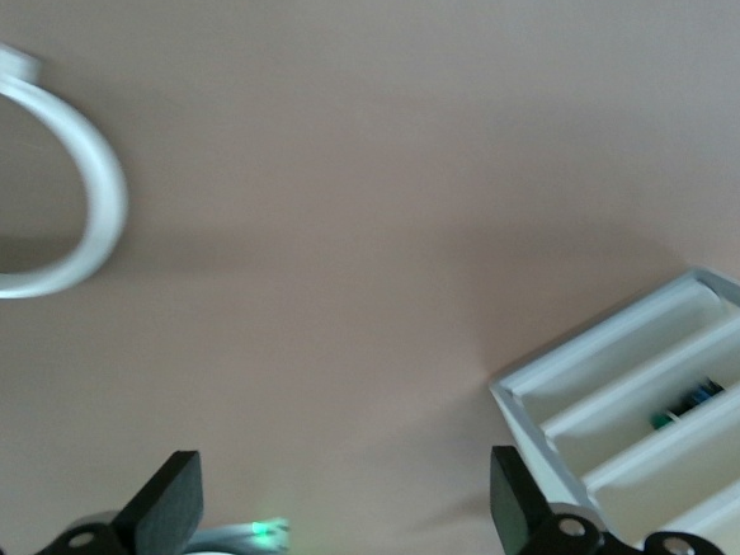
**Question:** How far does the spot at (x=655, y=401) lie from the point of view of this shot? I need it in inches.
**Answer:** 18.7 inches

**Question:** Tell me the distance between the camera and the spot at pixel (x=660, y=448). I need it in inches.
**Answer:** 16.3 inches

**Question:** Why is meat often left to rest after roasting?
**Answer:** Resting helps the meat hold on to its juices when it is sliced.

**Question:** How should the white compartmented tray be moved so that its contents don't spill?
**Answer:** Keep it level

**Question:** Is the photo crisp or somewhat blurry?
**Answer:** The photo is somewhat blurry.

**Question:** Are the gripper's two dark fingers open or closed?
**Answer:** Open

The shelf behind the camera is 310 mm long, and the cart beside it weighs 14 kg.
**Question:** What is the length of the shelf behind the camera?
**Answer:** The shelf is 310 mm long.

